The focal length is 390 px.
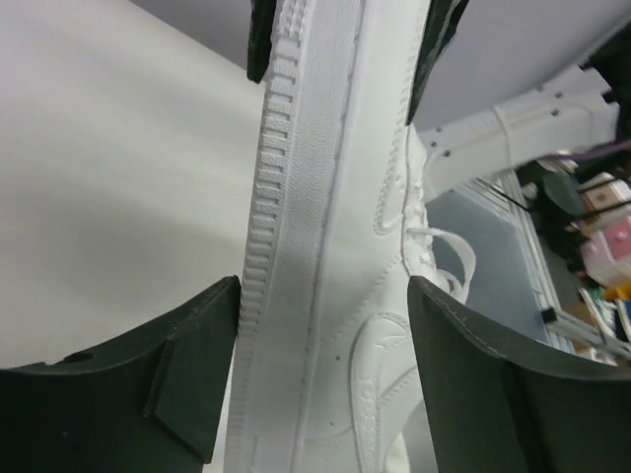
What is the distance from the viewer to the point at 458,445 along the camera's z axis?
8.5cm

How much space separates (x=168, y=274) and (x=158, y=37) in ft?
1.187

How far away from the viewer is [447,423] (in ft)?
0.304

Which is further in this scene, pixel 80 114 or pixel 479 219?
pixel 479 219

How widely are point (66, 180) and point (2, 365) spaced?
0.562ft

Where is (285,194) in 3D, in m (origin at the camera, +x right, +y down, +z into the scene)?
(-0.012, -0.014, 0.129)

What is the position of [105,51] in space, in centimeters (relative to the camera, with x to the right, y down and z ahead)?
(-26.4, -22.7, 46.6)

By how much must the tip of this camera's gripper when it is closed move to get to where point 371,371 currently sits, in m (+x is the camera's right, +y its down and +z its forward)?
(0.019, 0.035, 0.006)

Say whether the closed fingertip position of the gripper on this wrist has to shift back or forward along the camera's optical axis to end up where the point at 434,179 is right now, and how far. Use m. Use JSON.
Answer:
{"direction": "forward", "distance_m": 0.245}

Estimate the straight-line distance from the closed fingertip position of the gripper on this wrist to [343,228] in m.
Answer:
0.026

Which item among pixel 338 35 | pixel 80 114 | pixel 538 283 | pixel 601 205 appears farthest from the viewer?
pixel 601 205

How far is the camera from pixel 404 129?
0.438 feet

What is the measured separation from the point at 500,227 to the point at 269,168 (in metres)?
0.775

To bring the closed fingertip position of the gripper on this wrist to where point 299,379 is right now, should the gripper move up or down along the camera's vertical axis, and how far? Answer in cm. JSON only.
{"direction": "down", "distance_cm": 3.4}

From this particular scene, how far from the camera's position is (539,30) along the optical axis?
2.004 feet

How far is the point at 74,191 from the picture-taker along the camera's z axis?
360 mm

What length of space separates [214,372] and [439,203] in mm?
655

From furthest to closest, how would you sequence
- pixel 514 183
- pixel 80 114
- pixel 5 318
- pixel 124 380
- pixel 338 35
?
1. pixel 514 183
2. pixel 80 114
3. pixel 5 318
4. pixel 338 35
5. pixel 124 380

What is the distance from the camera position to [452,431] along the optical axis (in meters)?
0.089

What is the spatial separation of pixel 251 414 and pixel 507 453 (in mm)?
102

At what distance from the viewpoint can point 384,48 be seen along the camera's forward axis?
0.390 ft

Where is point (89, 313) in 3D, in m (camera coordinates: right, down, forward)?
(-0.192, 0.064, 0.317)

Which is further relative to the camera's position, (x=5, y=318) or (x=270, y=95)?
(x=5, y=318)

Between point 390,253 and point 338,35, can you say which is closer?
point 338,35

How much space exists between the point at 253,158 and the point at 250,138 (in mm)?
35

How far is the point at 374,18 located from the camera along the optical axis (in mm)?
113

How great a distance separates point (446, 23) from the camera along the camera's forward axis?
0.128 m
